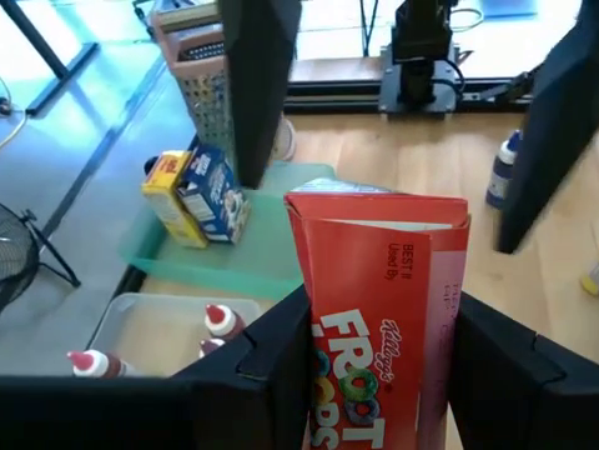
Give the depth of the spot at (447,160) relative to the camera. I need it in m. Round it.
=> 0.60 m
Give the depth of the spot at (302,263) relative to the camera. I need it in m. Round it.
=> 0.09 m
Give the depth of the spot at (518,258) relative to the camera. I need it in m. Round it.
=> 0.48 m
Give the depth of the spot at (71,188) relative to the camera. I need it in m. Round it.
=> 2.12 m
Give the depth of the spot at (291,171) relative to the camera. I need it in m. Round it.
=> 0.58 m
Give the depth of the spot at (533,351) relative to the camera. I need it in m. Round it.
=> 0.06 m
